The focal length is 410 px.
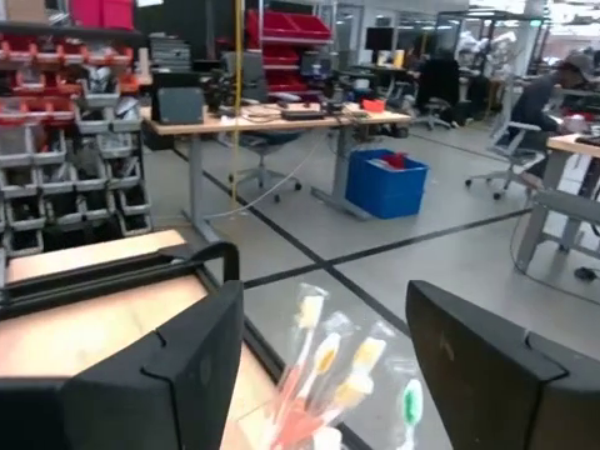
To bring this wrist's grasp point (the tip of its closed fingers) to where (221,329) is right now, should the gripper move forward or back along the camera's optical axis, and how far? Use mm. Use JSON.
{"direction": "back", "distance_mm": 29}

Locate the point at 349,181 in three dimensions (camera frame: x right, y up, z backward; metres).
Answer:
(0.396, 0.349, -3.294)

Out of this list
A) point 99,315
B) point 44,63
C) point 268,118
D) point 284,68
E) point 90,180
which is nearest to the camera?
point 99,315

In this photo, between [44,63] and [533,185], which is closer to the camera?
[44,63]

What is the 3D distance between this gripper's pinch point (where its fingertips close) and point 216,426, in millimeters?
43

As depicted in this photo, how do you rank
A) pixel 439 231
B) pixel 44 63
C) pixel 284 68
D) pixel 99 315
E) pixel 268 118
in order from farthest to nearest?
pixel 284 68 → pixel 439 231 → pixel 268 118 → pixel 44 63 → pixel 99 315

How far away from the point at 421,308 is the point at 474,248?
2.92 meters

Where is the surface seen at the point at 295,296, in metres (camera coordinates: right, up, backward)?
(-0.025, -0.377, -2.118)

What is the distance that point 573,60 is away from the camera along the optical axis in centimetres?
354.6

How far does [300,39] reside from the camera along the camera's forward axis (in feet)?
16.18

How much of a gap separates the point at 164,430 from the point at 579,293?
2817mm

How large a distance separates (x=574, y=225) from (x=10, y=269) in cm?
285.5

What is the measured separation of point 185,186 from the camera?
3.45m

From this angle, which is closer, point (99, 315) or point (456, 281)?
point (99, 315)

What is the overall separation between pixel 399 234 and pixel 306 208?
0.76m

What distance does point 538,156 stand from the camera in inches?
138.92

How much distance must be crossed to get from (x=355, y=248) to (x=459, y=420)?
2611 millimetres

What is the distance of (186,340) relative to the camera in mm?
69

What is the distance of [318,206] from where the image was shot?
10.771 feet

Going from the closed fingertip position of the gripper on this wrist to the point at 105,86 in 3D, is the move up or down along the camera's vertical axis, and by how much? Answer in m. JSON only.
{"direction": "up", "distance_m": 0.695}

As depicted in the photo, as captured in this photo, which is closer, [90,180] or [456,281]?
[90,180]

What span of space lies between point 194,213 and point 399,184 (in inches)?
59.48

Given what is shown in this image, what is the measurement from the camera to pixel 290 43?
4909mm

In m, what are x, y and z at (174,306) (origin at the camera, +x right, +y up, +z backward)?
(-0.194, -0.126, -0.612)

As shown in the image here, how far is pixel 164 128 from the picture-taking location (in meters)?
2.10

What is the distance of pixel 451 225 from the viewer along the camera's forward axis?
310.5 centimetres

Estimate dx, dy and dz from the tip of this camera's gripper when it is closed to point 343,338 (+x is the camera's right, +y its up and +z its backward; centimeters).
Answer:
(2.6, -6.7, -19.9)
